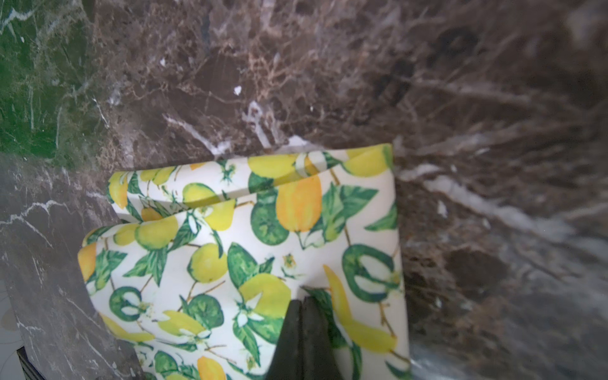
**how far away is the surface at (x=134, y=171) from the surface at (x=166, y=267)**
2.8 inches

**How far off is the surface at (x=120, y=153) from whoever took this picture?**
5.9 inches

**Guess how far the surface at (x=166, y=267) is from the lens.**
4.4 inches

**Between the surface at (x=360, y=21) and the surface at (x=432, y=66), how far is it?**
1.1 inches

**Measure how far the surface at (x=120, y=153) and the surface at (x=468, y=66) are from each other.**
7.8 inches

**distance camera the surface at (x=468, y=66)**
2.4 inches

